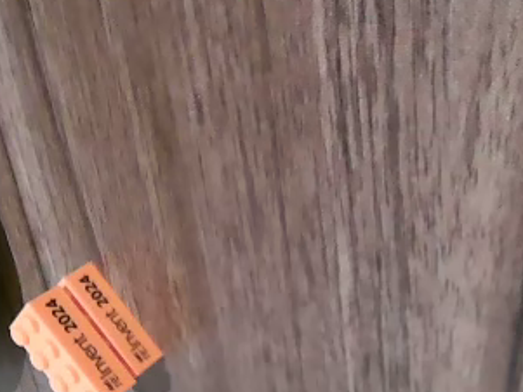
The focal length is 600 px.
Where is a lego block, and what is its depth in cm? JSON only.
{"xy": [87, 283], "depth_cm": 17.3}
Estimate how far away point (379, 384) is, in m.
0.132
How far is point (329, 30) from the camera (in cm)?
10.5
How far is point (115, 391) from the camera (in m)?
0.161
